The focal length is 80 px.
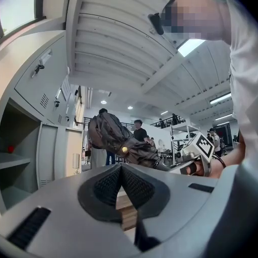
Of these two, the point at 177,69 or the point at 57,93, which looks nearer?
the point at 57,93

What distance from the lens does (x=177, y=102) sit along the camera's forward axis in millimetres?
2896

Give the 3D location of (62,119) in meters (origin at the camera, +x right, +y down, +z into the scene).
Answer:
(-0.625, -0.088, 0.555)

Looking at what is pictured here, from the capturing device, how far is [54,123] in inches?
16.11

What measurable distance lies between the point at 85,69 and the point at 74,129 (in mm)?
1833

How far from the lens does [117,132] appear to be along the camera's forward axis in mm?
221

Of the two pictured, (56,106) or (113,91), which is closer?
(56,106)

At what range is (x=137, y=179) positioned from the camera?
0.257ft

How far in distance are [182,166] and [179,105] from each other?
3.753 m

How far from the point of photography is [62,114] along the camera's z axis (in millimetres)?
541

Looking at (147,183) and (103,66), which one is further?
(103,66)

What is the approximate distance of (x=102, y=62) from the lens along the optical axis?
1.277 meters

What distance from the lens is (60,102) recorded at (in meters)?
0.464

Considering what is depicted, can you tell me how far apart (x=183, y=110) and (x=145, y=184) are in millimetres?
4430

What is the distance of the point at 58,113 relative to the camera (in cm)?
46.3

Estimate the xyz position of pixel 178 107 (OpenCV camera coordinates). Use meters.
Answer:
(2.219, -0.940, 3.112)

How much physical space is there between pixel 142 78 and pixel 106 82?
3.143 ft
